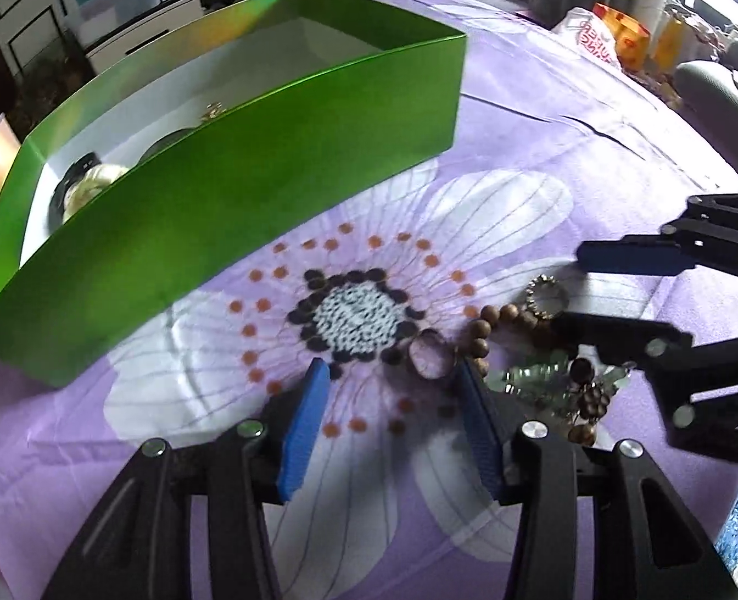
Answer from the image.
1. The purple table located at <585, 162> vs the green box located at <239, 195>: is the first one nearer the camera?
no
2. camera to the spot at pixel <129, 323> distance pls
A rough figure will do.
14 cm
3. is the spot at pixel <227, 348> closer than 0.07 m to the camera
no
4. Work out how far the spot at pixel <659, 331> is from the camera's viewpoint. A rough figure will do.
8 cm
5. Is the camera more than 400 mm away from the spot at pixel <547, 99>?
no
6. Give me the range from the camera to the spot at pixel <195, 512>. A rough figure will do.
11 cm
